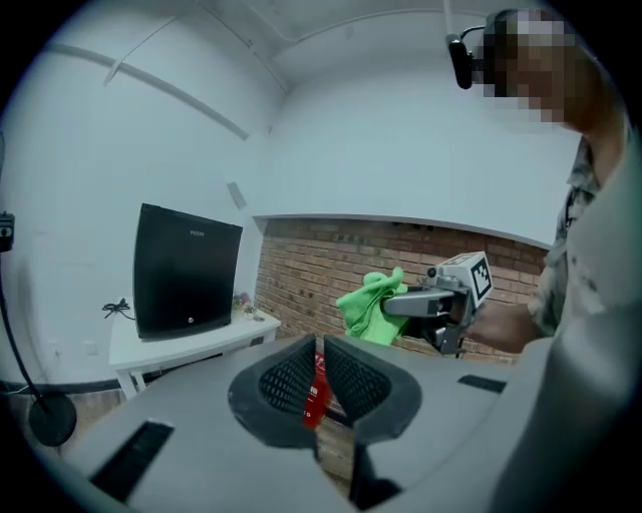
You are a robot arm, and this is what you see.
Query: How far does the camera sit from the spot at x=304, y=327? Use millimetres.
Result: About 1014 mm.
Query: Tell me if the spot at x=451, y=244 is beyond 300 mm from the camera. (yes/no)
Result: Yes.
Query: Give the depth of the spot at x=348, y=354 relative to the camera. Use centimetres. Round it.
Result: About 8 cm.
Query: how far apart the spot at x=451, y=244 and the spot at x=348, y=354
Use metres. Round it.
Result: About 0.88 m.
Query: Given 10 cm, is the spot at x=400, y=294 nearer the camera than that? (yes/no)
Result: No.
